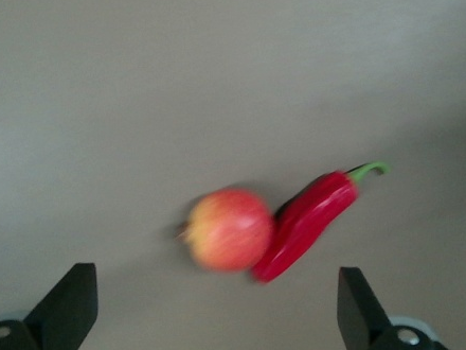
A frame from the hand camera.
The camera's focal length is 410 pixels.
Find the true width of the apple.
3.0 inches.
Please report the distance between the lens and the apple.
14.0 inches.
